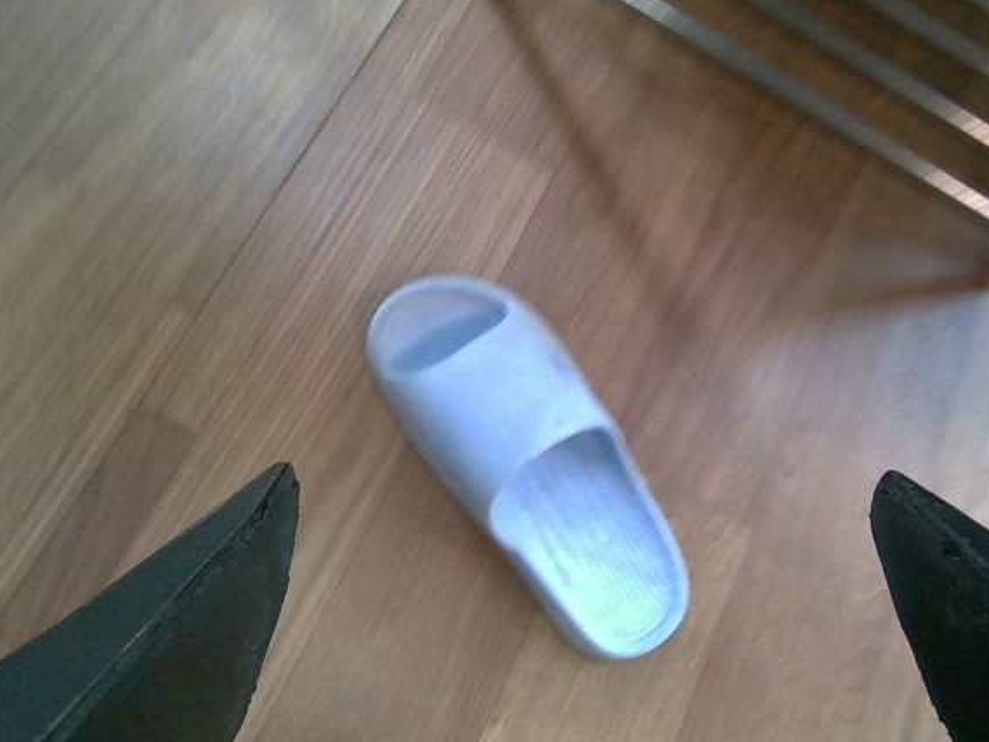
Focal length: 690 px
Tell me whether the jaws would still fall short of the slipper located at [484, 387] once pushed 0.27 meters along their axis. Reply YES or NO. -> NO
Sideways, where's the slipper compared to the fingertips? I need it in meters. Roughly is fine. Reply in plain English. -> It comes to 0.03 meters left.
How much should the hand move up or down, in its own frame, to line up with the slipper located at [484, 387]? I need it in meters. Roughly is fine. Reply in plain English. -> You'd move 0.13 meters down.
